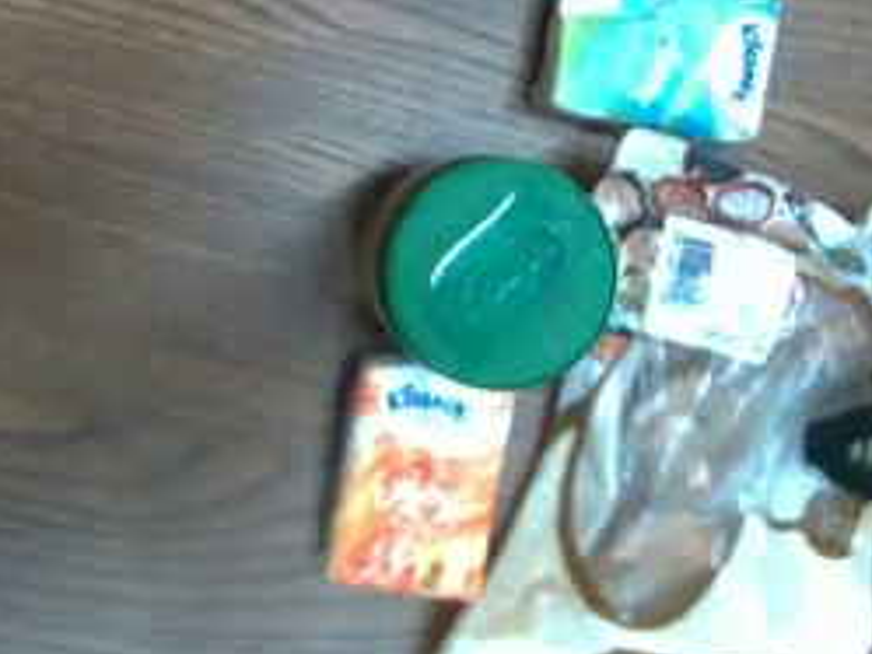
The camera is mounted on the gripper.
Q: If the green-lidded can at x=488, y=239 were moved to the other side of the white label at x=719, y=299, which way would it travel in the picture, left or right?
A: right
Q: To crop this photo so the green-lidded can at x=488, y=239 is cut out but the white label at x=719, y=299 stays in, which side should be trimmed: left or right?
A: left
